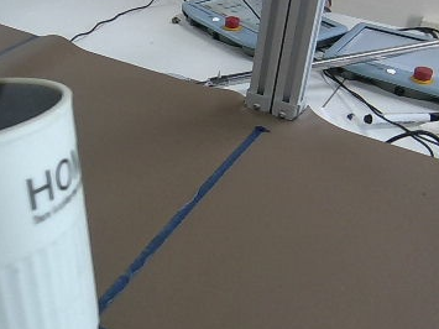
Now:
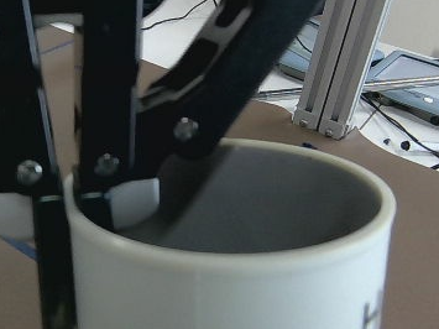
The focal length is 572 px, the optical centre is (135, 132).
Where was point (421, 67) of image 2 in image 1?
[384, 38]
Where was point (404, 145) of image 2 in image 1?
[367, 119]
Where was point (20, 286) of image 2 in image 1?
out of view
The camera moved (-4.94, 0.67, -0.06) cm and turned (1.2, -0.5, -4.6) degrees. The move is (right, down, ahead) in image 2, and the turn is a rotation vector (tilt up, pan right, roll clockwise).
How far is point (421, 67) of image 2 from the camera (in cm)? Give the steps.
Same point in image 1: (384, 38)
Lens distortion: small
Corrected for the turn = (384, 38) rotated by (-1.2, 0.5, 4.6) degrees = (396, 70)
Parallax in x = 396 - 421 = -25 px
Pixels from centre = 396 - 135 = 261 px
Depth = (focal length * move right - pixels from centre * move ahead) / parallax = (572 * (-4.94) - 261 * (-0.06)) / (-25) = (-2825.68 - (-15.66)) / (-25) = -2810.02 / (-25) = 112.4 cm
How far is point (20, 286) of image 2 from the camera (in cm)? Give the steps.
Same point in image 1: out of view, so can't triangulate
Depth ~ 45.3 cm
